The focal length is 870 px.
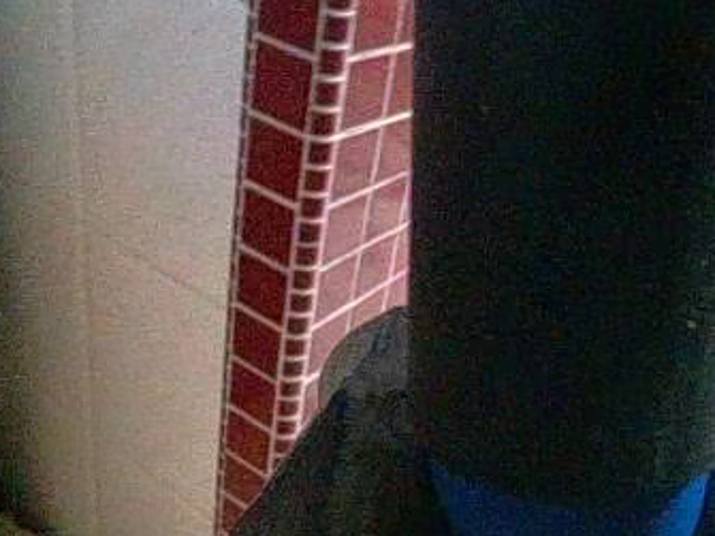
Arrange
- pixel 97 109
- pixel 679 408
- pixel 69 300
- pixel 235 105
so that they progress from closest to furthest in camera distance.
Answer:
pixel 679 408, pixel 235 105, pixel 97 109, pixel 69 300

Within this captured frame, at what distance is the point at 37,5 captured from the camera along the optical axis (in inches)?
26.91

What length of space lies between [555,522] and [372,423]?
0.65 inches

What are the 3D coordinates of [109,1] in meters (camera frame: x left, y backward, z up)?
(0.169, -0.628, 0.185)

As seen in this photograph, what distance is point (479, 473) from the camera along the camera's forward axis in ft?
0.19

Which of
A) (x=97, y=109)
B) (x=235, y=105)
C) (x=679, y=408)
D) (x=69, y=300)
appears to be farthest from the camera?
(x=69, y=300)

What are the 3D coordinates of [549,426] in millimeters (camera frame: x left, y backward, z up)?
(-13, -55, -10)

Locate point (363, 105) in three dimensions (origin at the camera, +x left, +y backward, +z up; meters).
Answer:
(-0.006, -0.554, 0.103)

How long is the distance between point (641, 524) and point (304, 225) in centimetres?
52.1

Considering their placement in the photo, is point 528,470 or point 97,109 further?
point 97,109

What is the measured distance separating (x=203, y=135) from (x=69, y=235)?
0.23m

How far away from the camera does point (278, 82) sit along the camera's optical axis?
0.54 meters

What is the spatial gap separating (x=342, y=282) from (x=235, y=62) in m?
0.17

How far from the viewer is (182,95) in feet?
2.01

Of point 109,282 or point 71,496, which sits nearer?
point 109,282

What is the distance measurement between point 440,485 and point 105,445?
2.855 feet

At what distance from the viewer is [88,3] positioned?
64.3 cm

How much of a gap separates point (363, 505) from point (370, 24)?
1.599ft

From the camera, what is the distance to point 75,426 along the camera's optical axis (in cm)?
90.7

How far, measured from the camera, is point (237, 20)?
1.806 ft

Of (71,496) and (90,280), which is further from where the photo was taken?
(71,496)

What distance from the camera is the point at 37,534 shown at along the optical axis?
1059 mm

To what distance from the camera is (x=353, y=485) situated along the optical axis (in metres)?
0.06
